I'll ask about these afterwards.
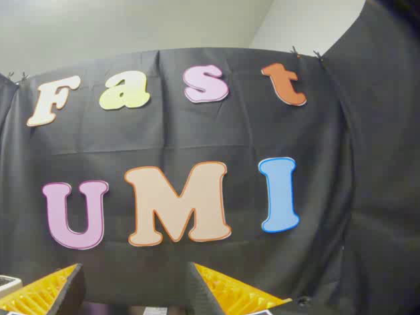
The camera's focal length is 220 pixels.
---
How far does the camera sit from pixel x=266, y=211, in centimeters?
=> about 76.6 cm
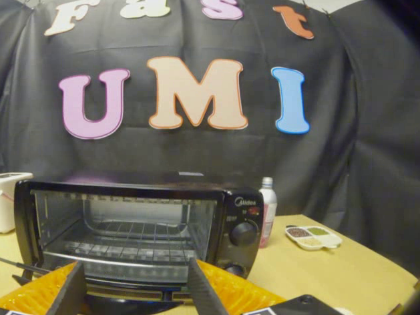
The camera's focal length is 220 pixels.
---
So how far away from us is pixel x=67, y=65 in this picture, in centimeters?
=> about 68.7 cm
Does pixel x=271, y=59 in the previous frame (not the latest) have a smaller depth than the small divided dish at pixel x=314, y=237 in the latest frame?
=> nope
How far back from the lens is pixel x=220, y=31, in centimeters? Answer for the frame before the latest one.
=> about 185.7 cm
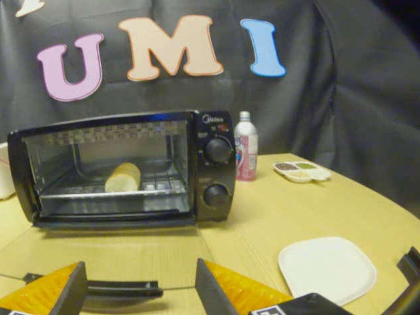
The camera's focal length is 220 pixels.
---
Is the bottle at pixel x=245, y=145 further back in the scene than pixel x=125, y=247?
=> yep
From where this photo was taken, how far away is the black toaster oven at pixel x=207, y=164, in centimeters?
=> about 31.4 cm
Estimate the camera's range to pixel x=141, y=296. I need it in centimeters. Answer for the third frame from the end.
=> about 58.9 cm
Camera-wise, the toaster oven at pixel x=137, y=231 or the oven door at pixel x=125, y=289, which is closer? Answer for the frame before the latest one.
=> the oven door
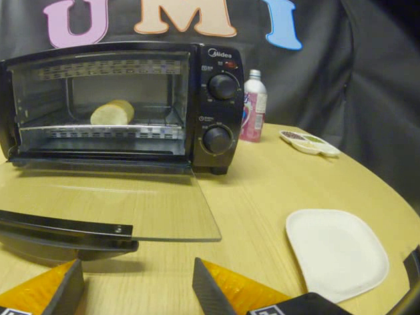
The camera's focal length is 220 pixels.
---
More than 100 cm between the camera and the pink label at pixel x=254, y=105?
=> nope
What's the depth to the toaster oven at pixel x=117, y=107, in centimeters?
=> about 26.0 cm
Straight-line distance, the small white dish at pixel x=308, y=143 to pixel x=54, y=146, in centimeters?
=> about 60.0 cm
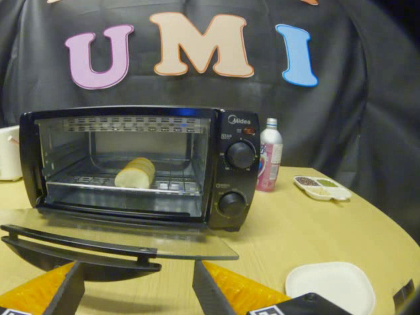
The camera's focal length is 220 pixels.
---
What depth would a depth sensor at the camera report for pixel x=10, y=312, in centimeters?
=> about 3.6 cm
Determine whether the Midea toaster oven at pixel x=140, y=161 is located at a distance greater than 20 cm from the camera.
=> yep
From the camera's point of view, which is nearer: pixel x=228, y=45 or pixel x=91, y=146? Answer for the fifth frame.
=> pixel x=91, y=146
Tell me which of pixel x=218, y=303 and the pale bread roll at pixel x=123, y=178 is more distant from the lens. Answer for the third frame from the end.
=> the pale bread roll at pixel x=123, y=178
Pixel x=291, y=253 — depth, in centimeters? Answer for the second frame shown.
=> about 48.9 cm
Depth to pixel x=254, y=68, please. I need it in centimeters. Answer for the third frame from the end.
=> about 80.4 cm
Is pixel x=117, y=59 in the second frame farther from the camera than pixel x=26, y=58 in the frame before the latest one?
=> yep
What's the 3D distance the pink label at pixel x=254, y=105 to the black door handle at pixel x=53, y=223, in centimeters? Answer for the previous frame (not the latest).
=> about 50.4 cm
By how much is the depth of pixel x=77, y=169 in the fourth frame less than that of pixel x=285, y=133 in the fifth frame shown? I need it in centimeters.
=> 56.2 cm
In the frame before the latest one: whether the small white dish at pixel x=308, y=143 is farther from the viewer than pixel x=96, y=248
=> yep
